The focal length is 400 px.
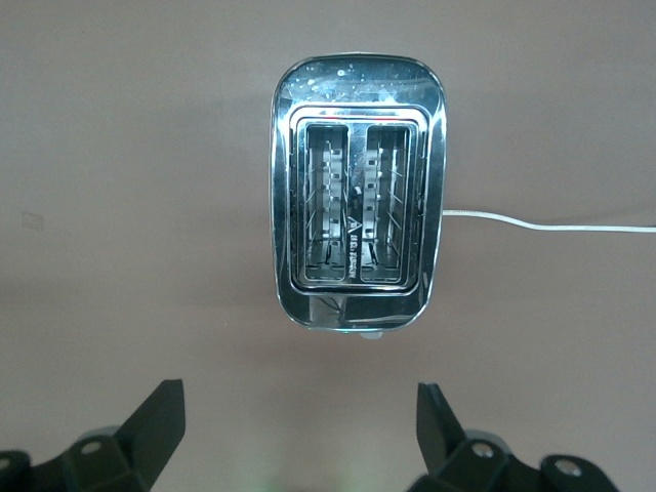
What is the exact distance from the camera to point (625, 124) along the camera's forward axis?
0.505m

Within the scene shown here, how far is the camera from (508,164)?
20.48 inches

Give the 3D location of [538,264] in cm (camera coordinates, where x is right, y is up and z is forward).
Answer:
(29.1, -2.4, 55.3)

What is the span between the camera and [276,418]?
2.047 feet

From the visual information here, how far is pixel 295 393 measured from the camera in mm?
612

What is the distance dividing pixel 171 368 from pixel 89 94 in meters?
0.401

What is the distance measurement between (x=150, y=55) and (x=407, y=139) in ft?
1.194

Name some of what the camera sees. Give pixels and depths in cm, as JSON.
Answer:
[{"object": "toaster", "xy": [357, 190], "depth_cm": 35.4}]

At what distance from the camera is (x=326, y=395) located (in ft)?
2.006

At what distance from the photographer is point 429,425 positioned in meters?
0.130

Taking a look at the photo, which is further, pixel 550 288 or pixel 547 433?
pixel 547 433

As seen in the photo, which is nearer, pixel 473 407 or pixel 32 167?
pixel 32 167

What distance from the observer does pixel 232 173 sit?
20.89 inches

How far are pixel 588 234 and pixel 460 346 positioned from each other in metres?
0.236

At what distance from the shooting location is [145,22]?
19.16 inches

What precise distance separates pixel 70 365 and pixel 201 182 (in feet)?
1.183

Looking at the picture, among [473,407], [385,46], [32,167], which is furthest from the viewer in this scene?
[473,407]

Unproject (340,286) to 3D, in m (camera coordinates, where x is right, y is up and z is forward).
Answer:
(0.009, -0.037, 0.376)
